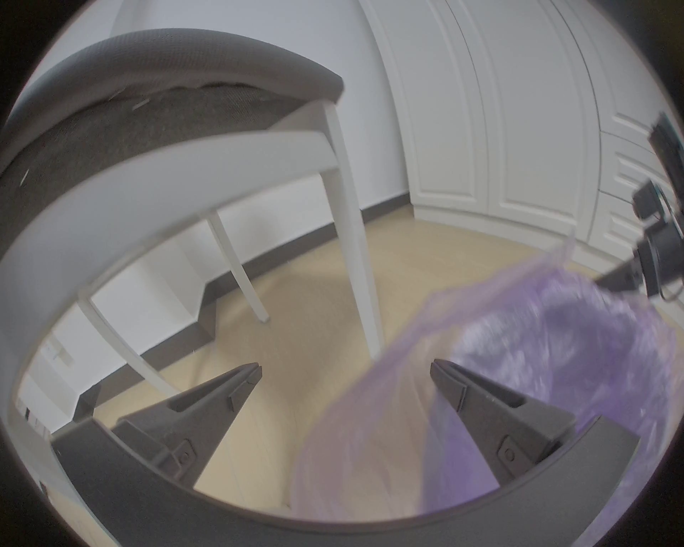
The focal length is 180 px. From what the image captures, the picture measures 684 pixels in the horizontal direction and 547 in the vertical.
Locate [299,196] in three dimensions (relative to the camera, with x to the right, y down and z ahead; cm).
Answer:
(-18.9, -36.0, 79.6)

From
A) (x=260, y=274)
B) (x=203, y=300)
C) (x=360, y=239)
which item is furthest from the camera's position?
(x=260, y=274)

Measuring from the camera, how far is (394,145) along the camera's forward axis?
0.955 m

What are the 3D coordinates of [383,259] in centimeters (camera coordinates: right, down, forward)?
(15.9, -5.7, 68.1)

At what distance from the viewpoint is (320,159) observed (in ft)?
0.480

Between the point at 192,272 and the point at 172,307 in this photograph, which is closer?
the point at 172,307

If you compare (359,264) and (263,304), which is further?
(263,304)

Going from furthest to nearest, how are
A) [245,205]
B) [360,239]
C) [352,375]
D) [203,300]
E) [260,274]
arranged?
1. [260,274]
2. [245,205]
3. [203,300]
4. [352,375]
5. [360,239]

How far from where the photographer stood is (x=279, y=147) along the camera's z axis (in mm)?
110

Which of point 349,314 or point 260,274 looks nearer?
point 349,314

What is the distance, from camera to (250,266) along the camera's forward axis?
0.778m

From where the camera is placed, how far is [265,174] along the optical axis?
0.339 ft

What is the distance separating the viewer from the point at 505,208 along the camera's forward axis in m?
0.518

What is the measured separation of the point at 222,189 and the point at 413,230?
87.2 cm

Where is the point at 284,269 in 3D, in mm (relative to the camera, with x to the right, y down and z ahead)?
(-255, -25, 818)

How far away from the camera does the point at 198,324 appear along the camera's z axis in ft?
1.537

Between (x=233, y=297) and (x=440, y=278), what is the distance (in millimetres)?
785

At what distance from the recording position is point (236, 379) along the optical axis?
7.0cm

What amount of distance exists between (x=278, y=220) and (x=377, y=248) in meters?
0.455

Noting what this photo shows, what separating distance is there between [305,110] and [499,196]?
0.739 metres

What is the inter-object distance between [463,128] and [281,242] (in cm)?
90.1

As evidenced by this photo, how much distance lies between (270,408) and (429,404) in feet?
0.990

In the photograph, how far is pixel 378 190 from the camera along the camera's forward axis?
3.331ft
